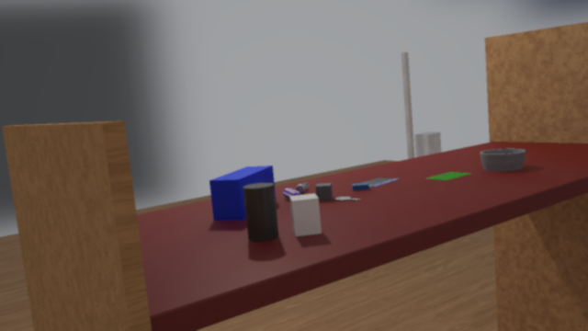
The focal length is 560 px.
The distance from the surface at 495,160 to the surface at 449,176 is 10.1 cm.
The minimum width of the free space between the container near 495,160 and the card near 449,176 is 4.3 cm.
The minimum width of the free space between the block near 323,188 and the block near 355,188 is 6.0 cm.
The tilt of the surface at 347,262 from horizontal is 90°.
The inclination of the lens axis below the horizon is 7°.
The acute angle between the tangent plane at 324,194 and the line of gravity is 0°.
